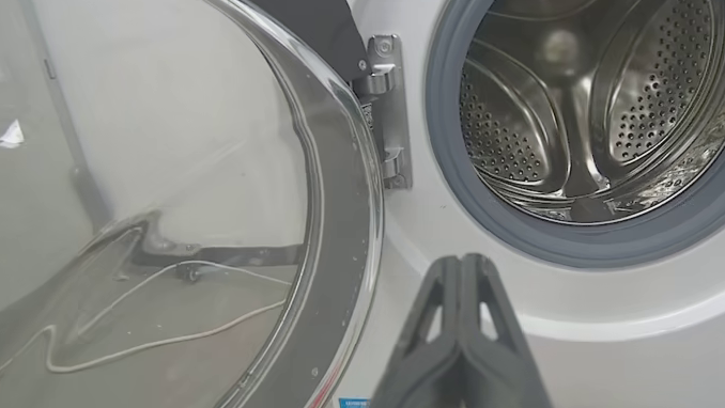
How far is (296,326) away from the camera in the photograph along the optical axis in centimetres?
38.8

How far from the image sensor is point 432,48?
463mm

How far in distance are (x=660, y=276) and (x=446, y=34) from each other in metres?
0.323

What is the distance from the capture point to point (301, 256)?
0.383 metres

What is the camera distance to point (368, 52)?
0.473 metres

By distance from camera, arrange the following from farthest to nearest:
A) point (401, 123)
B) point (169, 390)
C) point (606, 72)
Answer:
1. point (606, 72)
2. point (401, 123)
3. point (169, 390)

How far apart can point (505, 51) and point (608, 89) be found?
17.6 cm

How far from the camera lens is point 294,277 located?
0.384 m

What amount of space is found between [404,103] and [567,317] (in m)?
0.283

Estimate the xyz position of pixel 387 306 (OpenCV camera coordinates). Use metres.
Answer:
(0.025, 0.106, 0.542)

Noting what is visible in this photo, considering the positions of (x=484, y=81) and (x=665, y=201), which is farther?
(x=484, y=81)

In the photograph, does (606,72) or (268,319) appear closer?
(268,319)

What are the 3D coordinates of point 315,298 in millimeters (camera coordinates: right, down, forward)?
(-33, 68, 388)

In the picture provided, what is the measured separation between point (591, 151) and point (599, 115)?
6.3 centimetres

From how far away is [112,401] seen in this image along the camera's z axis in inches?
12.63

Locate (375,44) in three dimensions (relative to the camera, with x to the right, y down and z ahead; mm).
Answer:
(12, -138, 469)

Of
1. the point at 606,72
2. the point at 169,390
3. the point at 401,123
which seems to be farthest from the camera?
the point at 606,72

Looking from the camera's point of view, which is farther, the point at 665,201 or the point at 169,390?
the point at 665,201

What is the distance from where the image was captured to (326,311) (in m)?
0.380

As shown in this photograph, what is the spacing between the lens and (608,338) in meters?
0.512

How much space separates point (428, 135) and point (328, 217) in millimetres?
162

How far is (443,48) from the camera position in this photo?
458mm

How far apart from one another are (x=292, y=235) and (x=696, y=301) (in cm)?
41.9
